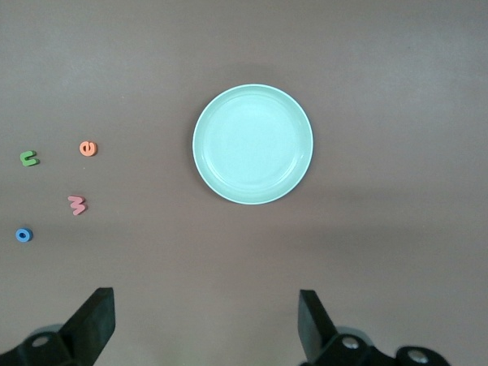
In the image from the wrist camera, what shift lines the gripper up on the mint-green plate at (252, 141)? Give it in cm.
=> 5 centimetres right, 9 centimetres up.
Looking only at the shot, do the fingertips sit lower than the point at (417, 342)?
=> No.
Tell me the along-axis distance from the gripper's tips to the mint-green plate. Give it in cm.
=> Approx. 38 centimetres.
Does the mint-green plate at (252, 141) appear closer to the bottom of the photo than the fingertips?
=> No.
